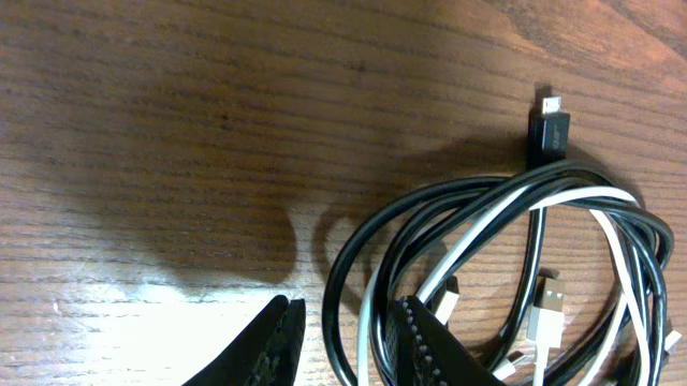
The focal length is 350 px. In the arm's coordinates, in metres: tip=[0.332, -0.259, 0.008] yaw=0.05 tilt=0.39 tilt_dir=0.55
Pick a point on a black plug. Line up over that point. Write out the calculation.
Black plug: pixel (550, 123)
Where the gripper would land: (331, 297)
Error right in the picture: about 0.074 m
Error up in the picture: about 0.049 m
Picture right, in the arm's axes = (cos(yaw), sin(yaw)) = (cos(0.05), sin(0.05)) = (0.999, 0.050)
Picture up, in the arm's axes = (-sin(yaw), cos(yaw)) = (-0.050, 0.999)
Move = error right * picture right + error up * picture up = 0.074 * (0.999, 0.050) + 0.049 * (-0.050, 0.999) = (0.071, 0.053) m
New position = tip + move = (0.332, -0.259) + (0.071, 0.053) = (0.403, -0.206) m
Distance to move = sqrt(0.071^2 + 0.053^2) = 0.089 m
Lined up before moving (within 0.02 m)? 0.089 >= 0.02, so no
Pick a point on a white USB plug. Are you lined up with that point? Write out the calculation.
White USB plug: pixel (547, 306)
Where the gripper would land: (331, 297)
Error right in the picture: about 0.089 m
Error up in the picture: about -0.021 m
Picture right, in the arm's axes = (cos(yaw), sin(yaw)) = (cos(0.05), sin(0.05)) = (0.999, 0.050)
Picture up, in the arm's axes = (-sin(yaw), cos(yaw)) = (-0.050, 0.999)
Move = error right * picture right + error up * picture up = 0.089 * (0.999, 0.050) + (-0.021) * (-0.050, 0.999) = (0.090, -0.017) m
New position = tip + move = (0.332, -0.259) + (0.090, -0.017) = (0.422, -0.276) m
Distance to move = sqrt(0.090^2 + (-0.017)^2) = 0.092 m
Lined up (within 0.02 m)? 0.092 >= 0.02, so no
